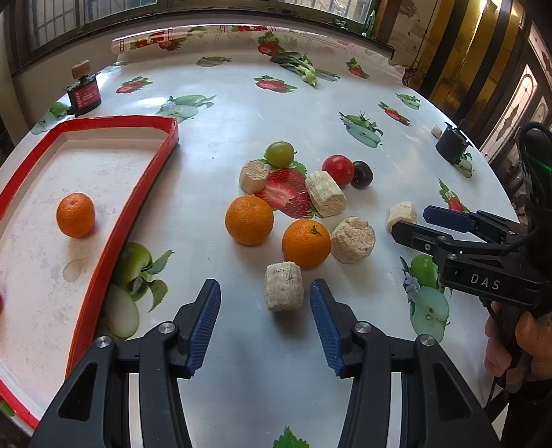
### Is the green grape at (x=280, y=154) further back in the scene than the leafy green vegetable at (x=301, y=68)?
nope

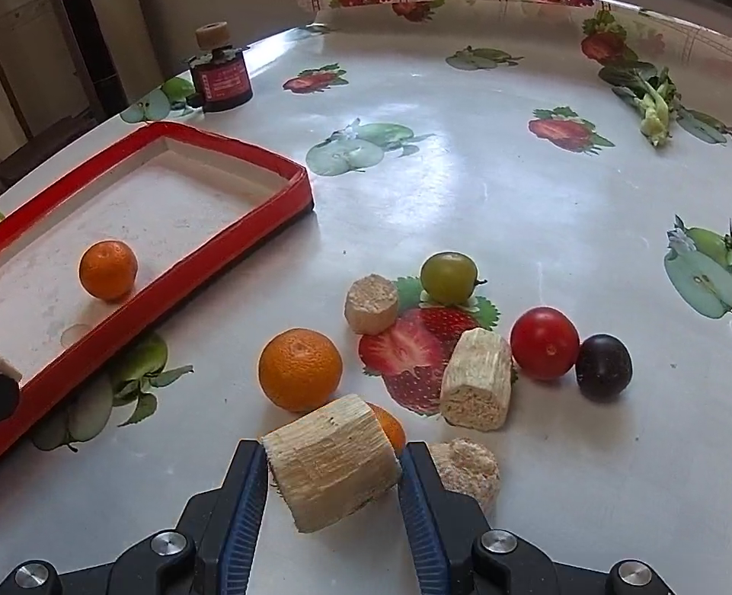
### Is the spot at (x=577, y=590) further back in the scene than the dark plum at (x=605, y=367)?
nope

